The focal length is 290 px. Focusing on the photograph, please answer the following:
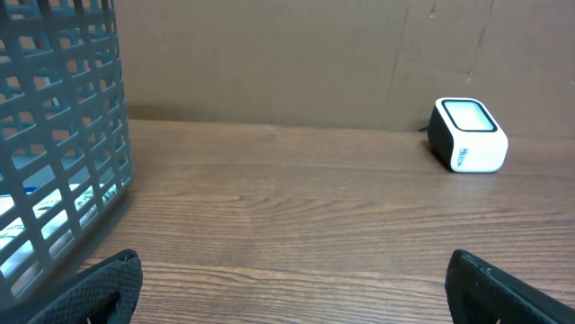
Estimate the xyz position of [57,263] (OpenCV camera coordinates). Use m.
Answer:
(-0.194, 0.084, 0.242)

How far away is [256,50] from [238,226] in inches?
14.08

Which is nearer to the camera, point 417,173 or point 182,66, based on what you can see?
point 417,173

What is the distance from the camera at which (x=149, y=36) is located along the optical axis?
22.09 inches

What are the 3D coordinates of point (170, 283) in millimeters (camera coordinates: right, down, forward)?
(-115, 118, 283)

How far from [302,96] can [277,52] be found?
0.100 meters

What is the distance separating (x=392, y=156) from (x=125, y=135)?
419mm

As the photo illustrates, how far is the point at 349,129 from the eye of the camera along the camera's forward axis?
61.6 cm

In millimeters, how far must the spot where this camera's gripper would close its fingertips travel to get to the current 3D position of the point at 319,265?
227

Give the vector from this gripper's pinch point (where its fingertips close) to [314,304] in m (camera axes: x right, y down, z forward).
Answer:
(0.025, 0.098, 0.174)

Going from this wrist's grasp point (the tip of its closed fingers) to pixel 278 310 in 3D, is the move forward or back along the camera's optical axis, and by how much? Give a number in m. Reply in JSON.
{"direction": "forward", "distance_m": 0.167}

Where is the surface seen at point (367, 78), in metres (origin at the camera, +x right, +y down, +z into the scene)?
(0.156, -0.166, 0.577)

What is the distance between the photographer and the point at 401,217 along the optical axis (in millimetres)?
378

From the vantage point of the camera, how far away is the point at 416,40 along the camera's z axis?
536 mm

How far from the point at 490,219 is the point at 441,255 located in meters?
0.113

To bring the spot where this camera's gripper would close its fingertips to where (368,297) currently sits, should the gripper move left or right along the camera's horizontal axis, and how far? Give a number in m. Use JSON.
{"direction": "right", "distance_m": 0.078}

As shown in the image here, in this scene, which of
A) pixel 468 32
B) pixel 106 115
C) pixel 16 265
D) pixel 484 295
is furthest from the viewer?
pixel 468 32

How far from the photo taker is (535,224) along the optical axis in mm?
370

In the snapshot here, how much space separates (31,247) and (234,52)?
1.483 feet

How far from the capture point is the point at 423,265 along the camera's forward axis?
31.2 cm

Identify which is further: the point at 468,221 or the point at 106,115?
the point at 468,221

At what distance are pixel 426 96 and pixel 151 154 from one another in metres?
0.537

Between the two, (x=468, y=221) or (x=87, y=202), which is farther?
(x=468, y=221)

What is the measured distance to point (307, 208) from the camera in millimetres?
390

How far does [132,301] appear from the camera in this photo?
91 millimetres

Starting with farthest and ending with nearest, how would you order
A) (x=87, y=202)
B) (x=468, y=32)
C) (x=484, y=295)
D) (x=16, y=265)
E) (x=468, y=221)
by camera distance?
1. (x=468, y=32)
2. (x=468, y=221)
3. (x=87, y=202)
4. (x=16, y=265)
5. (x=484, y=295)

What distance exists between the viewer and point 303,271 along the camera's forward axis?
0.301m
